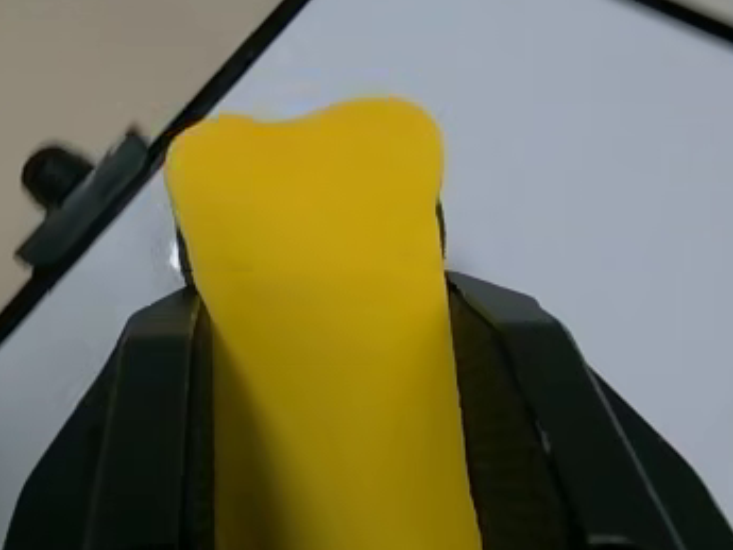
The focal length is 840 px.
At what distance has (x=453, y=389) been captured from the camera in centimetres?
9.4

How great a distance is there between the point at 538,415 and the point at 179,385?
0.101 ft

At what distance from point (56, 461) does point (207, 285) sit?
32 mm

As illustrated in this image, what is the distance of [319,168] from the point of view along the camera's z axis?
103 millimetres

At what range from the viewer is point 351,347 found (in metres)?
0.094

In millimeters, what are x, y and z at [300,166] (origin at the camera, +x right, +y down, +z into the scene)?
(-8, -13, 103)

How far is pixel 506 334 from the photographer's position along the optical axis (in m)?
0.084

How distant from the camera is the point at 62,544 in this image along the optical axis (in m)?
0.061

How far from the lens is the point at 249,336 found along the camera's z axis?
0.307 ft

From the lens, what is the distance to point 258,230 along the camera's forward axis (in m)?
0.099

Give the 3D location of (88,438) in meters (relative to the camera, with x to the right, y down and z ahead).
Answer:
(-0.024, 0.014, 0.070)

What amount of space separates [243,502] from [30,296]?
0.064m

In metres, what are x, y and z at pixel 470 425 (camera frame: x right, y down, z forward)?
(0.010, 0.015, 0.090)

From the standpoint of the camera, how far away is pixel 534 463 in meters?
0.072

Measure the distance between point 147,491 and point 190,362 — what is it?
0.055 feet

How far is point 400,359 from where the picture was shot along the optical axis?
94 mm
